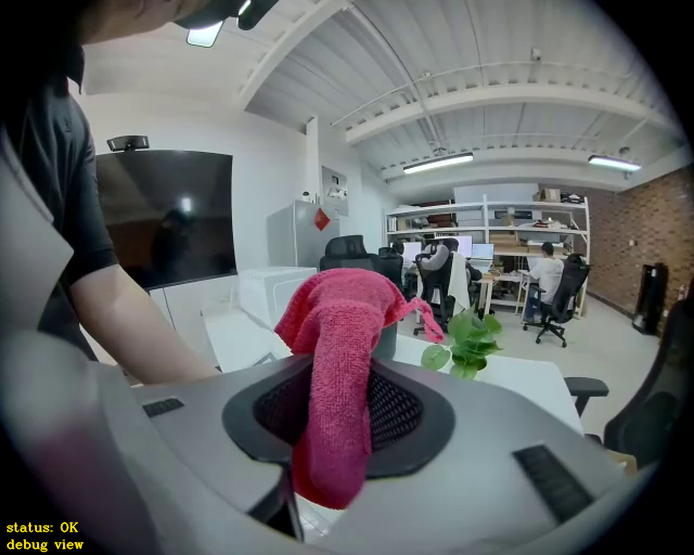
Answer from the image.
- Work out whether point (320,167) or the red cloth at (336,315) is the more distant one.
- point (320,167)
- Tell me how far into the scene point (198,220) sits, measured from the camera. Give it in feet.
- 2.1ft
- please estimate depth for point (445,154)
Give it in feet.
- 7.6ft
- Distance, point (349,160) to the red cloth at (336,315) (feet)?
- 8.6ft
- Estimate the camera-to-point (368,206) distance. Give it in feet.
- 9.5ft
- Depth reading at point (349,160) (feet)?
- 6.9ft
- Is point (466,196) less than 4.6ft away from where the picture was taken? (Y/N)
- N
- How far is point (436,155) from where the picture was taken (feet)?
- 8.1ft
